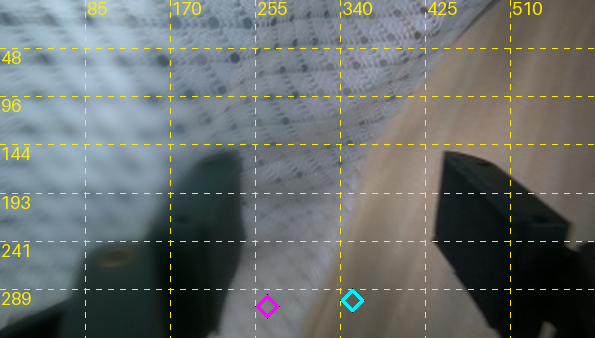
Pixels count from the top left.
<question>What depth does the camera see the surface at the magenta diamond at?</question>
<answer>Around 0.128 meters.</answer>
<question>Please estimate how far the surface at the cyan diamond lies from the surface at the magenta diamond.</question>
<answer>Roughly 0.026 meters.</answer>
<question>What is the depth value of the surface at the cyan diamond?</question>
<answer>I'd estimate 0.128 meters.</answer>
